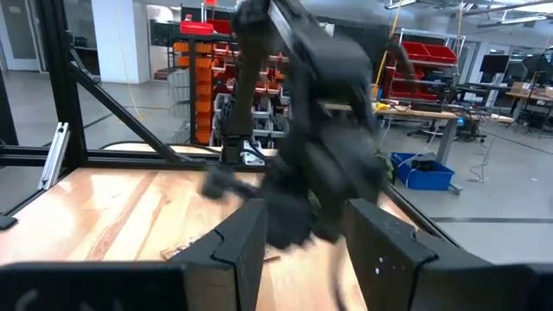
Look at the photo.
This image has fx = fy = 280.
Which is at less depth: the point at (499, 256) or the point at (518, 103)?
the point at (499, 256)
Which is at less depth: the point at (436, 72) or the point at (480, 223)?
the point at (480, 223)
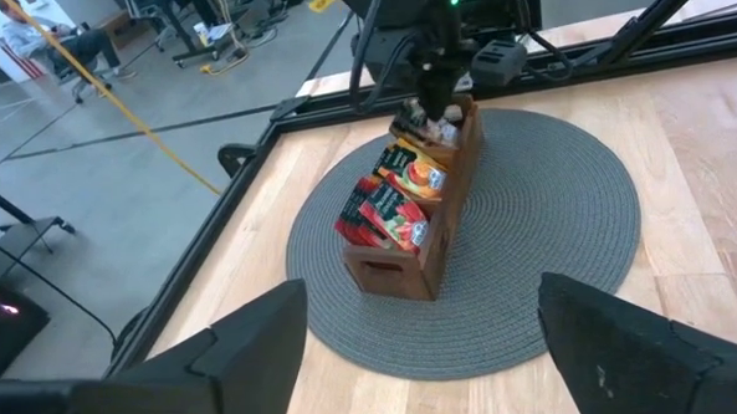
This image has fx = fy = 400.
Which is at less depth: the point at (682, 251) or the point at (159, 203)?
the point at (682, 251)
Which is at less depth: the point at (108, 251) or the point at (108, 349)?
the point at (108, 349)
